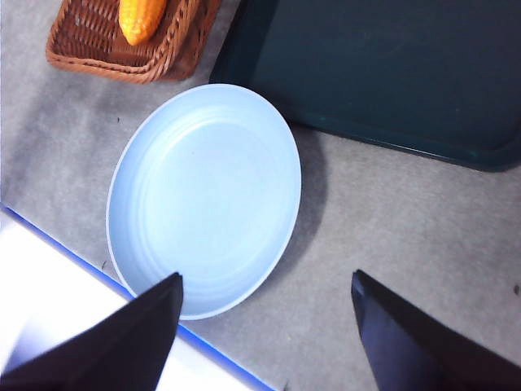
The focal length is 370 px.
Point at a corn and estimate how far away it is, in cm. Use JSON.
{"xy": [140, 15], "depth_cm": 36.6}
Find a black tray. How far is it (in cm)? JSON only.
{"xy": [413, 76], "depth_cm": 26.8}
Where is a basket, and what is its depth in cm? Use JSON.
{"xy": [85, 42], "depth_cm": 42.3}
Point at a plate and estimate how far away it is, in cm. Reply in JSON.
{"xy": [203, 203], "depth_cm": 33.2}
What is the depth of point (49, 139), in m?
0.465
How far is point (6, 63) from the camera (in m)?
0.563
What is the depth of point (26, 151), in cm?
48.4
